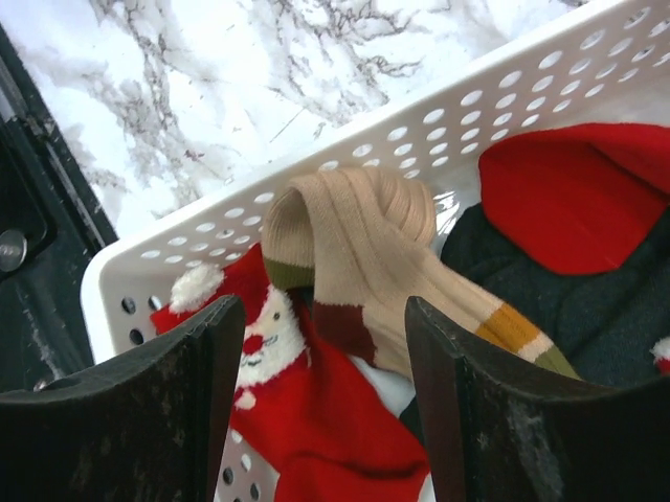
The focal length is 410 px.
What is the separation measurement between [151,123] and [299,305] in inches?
6.79

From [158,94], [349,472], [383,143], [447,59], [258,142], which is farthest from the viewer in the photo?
[158,94]

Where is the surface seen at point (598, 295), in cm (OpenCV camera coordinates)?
(11.7, 1.9, 18.2)

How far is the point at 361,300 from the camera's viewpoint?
0.554 ft

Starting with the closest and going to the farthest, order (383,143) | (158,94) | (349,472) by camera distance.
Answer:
(383,143) < (349,472) < (158,94)

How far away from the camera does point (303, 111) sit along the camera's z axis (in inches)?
9.76

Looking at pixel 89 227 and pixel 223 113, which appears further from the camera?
pixel 89 227

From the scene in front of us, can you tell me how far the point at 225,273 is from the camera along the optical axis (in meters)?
0.20

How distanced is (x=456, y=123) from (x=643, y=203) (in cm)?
9.3

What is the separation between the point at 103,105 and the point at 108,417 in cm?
29.6

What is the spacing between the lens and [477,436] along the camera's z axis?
71 millimetres

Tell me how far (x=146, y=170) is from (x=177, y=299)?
0.437ft

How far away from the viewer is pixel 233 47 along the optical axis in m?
0.27

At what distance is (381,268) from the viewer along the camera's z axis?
0.16 meters

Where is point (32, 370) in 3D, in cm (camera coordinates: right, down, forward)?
(-21.1, 8.1, 28.0)

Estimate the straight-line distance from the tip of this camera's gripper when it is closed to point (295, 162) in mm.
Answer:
55

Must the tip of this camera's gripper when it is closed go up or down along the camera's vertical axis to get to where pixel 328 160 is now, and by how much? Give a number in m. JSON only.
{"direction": "up", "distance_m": 0.055}

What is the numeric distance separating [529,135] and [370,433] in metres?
0.16

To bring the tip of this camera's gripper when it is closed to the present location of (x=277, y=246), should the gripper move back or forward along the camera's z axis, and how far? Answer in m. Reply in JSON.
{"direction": "forward", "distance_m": 0.035}

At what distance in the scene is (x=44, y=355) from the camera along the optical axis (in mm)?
279

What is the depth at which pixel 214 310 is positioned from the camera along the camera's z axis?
0.13m

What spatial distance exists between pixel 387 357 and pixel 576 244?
0.331ft

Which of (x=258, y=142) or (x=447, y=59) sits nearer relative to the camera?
(x=447, y=59)

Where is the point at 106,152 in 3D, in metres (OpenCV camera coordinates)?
(-0.164, -0.072, 0.287)

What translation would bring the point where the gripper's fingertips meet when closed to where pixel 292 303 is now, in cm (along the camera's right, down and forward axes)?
(-1.7, 0.6, 5.8)

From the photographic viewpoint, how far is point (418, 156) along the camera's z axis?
0.18 metres

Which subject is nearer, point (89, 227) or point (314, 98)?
point (314, 98)
